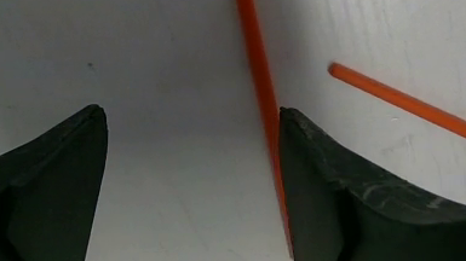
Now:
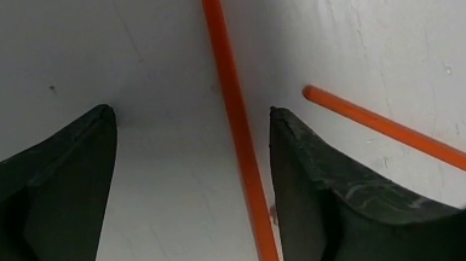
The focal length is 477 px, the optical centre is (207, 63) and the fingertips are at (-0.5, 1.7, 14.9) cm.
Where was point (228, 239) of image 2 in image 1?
[255, 215]
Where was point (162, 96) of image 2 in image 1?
[192, 73]
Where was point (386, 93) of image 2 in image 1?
[410, 71]
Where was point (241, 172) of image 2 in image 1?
[269, 147]
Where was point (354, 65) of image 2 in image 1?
[378, 43]
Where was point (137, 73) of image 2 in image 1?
[169, 50]
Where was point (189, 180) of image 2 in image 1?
[217, 155]
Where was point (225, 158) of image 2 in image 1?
[254, 133]
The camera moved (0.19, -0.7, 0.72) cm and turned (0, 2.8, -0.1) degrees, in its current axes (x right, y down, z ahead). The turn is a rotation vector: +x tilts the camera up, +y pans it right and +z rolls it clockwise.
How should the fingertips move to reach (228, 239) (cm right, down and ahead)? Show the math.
Match in image 1: (255, 215)
Lens distortion: small
With the camera's turn undone = (255, 215) rotated by (0, -2.8, 0.1) degrees = (231, 215)
Disparity in y = 215 - 239 = -24 px
Pixels from centre = 215 - 63 = 152 px
Depth = (focal length * move down - pixels from centre * move ahead) / disparity = (477 * (-0.7) - 152 * 0.72) / (-24) = (-333.9 - 109.44) / (-24) = -443.34 / (-24) = 18.5 cm
Right of the camera = (x - centre x) * depth / focal length = (228 - 207) * 18.5 / 477 = 0.8 cm
Down from the camera = (y - centre y) * depth / focal length = (239 - 63) * 18.5 / 477 = 6.8 cm
From the fingertips = (right, down, depth) - fingertips = (0.8, 6.8, 18.5) - (-0.5, 1.7, 14.9) = (1.3, 5.1, 3.6) cm
If I closed now, would that point be between the fingertips? no
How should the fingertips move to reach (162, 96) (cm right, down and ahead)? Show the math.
Match in image 1: (192, 73)
Lens distortion: small
With the camera's turn undone = (192, 73) rotated by (0, -2.8, 0.1) degrees = (169, 73)
Disparity in y = 73 - 96 = -23 px
Pixels from centre = 73 - 63 = 10 px
Depth = (focal length * move down - pixels from centre * move ahead) / disparity = (477 * (-0.7) - 10 * 0.72) / (-23) = (-333.9 - 7.2) / (-23) = -341.1 / (-23) = 14.8 cm
Right of the camera = (x - centre x) * depth / focal length = (162 - 207) * 14.8 / 477 = -1.4 cm
Down from the camera = (y - centre y) * depth / focal length = (96 - 63) * 14.8 / 477 = 1.0 cm
From the fingertips = (right, down, depth) - fingertips = (-1.4, 1.0, 14.8) - (-0.5, 1.7, 14.9) = (-0.9, -0.7, -0.1) cm
If I closed now, would that point be between the fingertips? yes
